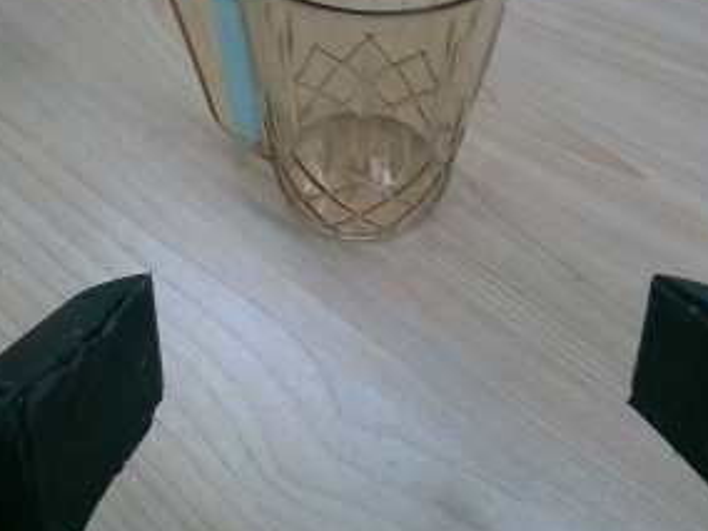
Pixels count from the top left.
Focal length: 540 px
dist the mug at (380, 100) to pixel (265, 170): 4 inches.
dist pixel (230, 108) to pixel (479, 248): 4 inches.
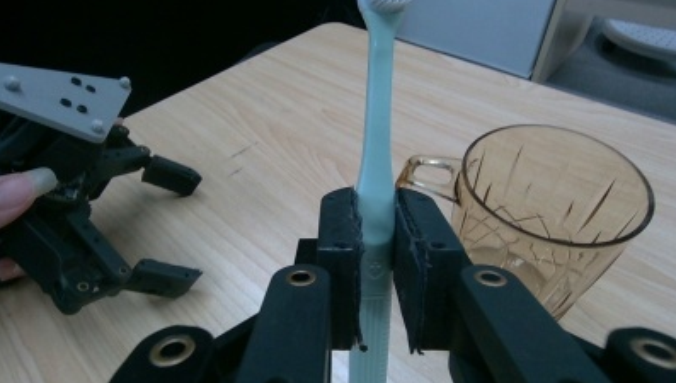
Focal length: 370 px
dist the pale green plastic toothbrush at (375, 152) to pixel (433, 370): 6 inches.
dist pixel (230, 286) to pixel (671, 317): 11 inches.
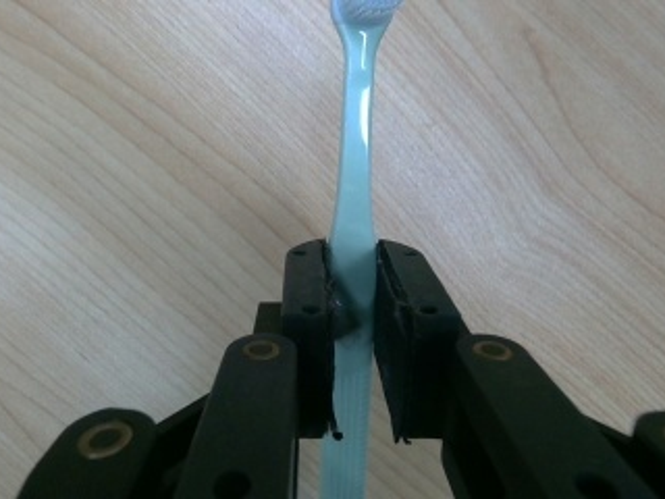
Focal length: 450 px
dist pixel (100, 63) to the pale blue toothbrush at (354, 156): 4 inches.
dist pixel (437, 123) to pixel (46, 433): 7 inches.
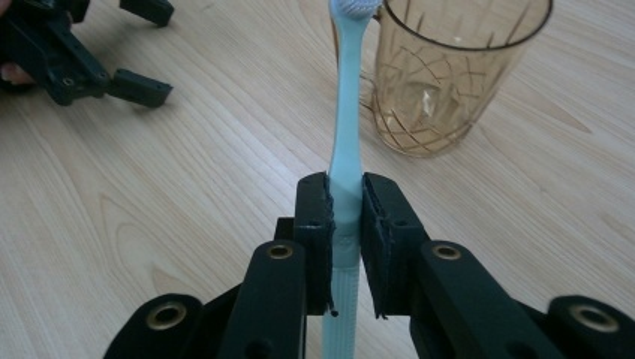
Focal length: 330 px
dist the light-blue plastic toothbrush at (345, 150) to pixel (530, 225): 7 inches.
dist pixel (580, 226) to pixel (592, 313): 7 inches.
